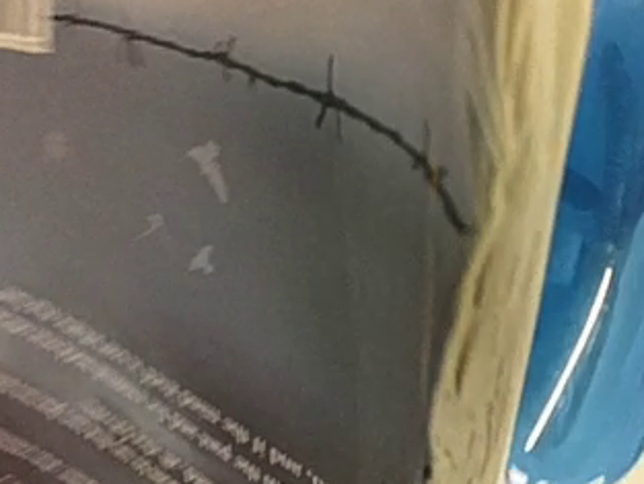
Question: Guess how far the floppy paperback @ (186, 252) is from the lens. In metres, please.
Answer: 0.169 m

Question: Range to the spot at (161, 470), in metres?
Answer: 0.188 m

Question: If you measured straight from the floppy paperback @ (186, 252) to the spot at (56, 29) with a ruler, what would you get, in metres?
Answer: 0.061 m

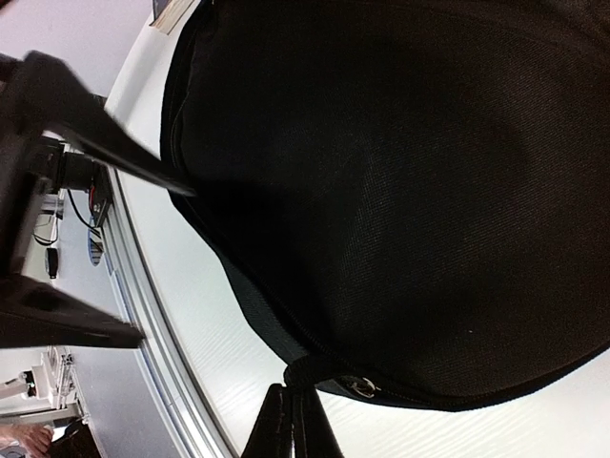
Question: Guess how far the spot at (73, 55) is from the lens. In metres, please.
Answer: 0.450 m

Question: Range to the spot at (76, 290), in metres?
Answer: 0.566 m

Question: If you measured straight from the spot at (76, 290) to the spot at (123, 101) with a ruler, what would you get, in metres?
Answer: 0.389 m

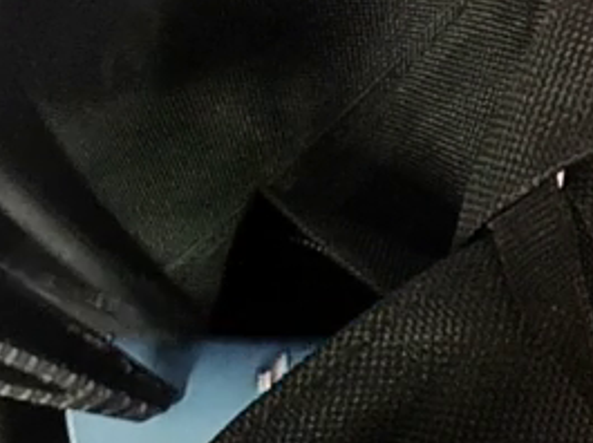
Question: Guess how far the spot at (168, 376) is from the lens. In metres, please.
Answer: 0.140 m

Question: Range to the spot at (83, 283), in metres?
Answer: 0.128 m

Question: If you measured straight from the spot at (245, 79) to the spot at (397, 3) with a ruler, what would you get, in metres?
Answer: 0.039 m

